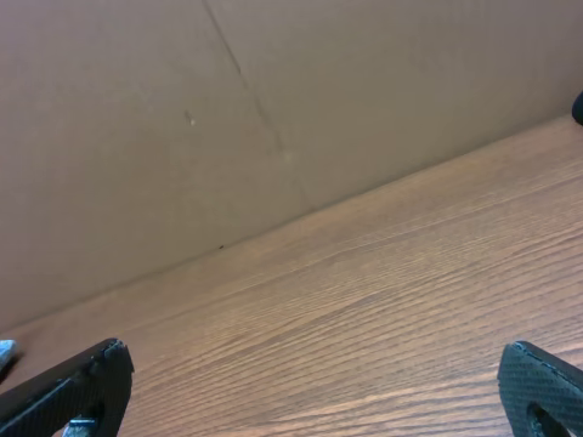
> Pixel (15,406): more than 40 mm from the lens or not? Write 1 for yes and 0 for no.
1
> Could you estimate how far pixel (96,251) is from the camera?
742 mm
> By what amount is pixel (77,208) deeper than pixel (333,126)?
112 mm
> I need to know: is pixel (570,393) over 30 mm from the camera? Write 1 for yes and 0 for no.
1
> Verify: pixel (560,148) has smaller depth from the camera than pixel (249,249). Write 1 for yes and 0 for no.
1
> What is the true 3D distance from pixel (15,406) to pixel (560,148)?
564 mm
